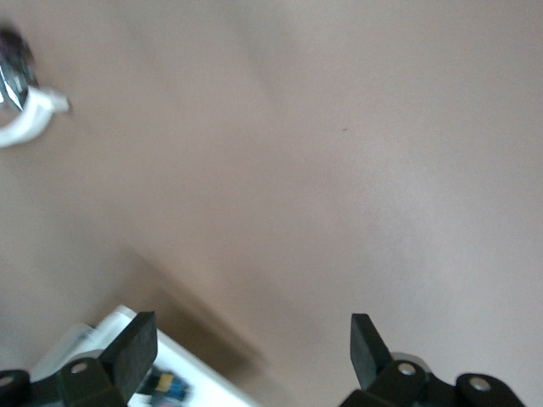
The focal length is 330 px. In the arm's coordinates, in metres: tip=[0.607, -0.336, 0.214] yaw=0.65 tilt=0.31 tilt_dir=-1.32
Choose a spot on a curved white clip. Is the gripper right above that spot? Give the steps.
Curved white clip: at (44, 101)
Going straight down, the gripper lands at: (288, 191)
Offset right in the picture ≈ -0.261 m
Offset up in the picture ≈ 0.101 m
Picture right, in the arm's axes = (cos(yaw), sin(yaw)) = (cos(0.65), sin(0.65)) = (0.796, 0.605)
Picture up, in the arm's axes = (-sin(yaw), cos(yaw)) = (-0.605, 0.796)
Move = offset right × picture right + offset up × picture up = -0.261 × (0.796, 0.605) + 0.101 × (-0.605, 0.796) = (-0.269, -0.078) m
New position = tip + move = (0.607, -0.336) + (-0.269, -0.078) = (0.338, -0.414) m
Distance to move = √((-0.269)² + (-0.078)²) = 0.280 m
Lined up (within 0.02 m)? 0.280 ≥ 0.02, so no
